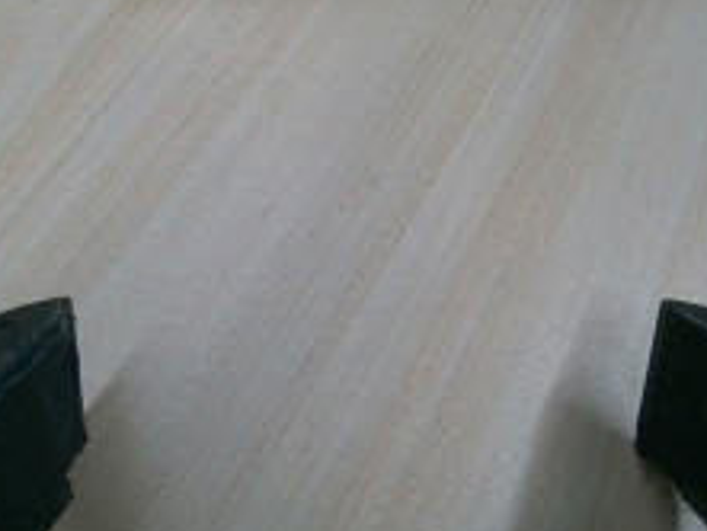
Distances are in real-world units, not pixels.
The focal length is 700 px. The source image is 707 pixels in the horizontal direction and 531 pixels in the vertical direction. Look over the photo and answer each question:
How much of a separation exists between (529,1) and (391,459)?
10.4 cm

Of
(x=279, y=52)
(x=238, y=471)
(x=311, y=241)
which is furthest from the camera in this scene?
(x=279, y=52)

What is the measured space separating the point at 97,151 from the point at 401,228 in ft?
0.19

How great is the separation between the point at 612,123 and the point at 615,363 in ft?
0.16

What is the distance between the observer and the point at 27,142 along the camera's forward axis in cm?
12.5

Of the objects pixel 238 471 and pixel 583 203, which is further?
pixel 583 203

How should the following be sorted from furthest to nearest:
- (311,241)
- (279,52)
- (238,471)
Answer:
1. (279,52)
2. (311,241)
3. (238,471)

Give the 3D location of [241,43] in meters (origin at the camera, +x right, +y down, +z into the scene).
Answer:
(-0.023, -0.045, 0.142)

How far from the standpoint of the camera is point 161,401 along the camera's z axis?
103mm

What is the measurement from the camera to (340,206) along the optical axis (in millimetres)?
123

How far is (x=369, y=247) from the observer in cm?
11.9

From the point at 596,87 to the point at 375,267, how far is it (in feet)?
0.20

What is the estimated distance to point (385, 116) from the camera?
13.4 cm

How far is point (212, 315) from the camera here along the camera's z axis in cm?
11.1

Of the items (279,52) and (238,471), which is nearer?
(238,471)

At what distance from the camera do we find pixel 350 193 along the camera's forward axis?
125 millimetres

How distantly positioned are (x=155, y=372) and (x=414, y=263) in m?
0.05

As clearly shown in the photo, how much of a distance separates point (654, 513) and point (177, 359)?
0.07m

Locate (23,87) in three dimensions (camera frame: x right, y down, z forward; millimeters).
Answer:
(-64, -35, 132)

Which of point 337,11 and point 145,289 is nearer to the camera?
point 145,289

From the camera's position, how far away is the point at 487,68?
0.467 feet

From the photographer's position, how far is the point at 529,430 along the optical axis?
0.10m

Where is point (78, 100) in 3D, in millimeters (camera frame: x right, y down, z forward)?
(-53, -32, 131)
